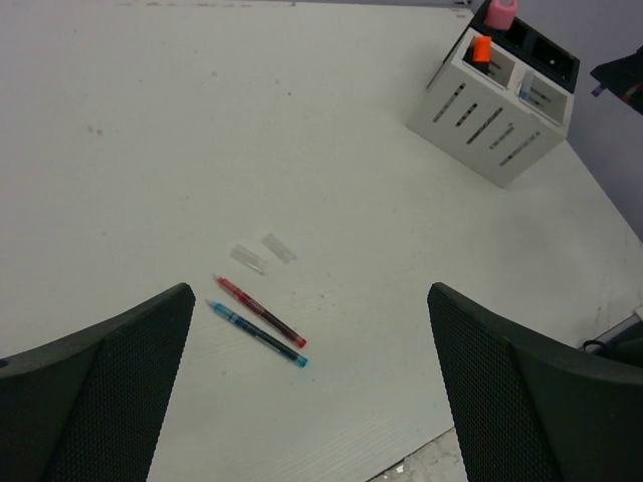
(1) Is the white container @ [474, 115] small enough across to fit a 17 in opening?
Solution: Yes
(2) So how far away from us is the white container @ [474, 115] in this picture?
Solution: ~562 mm
